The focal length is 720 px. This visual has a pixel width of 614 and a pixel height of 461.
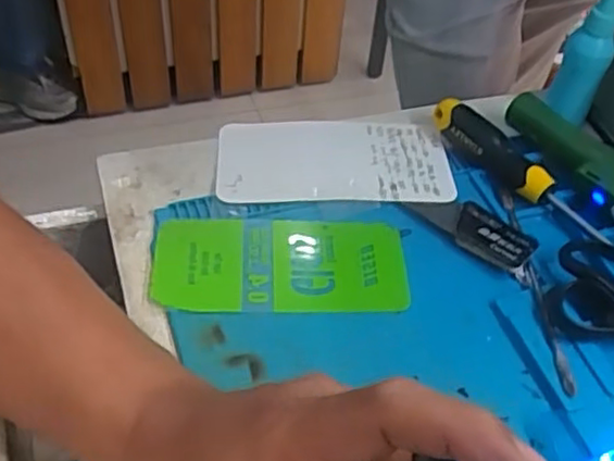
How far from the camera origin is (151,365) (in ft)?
1.048

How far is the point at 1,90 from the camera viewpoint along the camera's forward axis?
71.02 inches

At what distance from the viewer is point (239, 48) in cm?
174.7

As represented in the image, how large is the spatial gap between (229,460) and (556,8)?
2.383ft

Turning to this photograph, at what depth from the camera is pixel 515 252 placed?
1.464 feet

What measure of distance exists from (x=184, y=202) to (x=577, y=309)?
256 millimetres

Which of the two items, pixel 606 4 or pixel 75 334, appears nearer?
pixel 75 334

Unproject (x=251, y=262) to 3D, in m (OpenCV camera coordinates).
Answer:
(-0.034, 0.020, 0.441)

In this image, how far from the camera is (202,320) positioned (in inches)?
16.22

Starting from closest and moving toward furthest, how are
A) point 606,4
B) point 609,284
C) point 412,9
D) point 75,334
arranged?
1. point 75,334
2. point 609,284
3. point 606,4
4. point 412,9

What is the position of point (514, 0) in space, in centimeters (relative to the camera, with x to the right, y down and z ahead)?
(19.9, -22.1, 67.9)

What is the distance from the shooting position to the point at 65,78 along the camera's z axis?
167.8cm

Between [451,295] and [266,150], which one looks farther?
[266,150]

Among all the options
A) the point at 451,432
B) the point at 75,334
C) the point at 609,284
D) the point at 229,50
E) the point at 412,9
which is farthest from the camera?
the point at 229,50

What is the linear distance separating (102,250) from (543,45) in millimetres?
614

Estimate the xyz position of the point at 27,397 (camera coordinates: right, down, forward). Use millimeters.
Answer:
(-125, 75, 327)

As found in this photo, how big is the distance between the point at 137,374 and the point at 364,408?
13.2 cm

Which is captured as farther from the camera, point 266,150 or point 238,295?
point 266,150

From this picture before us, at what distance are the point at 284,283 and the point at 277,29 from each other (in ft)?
4.572

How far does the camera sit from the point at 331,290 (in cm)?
43.3

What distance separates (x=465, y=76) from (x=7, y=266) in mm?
508

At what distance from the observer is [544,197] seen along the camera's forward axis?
0.479 meters

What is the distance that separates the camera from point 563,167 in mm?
488
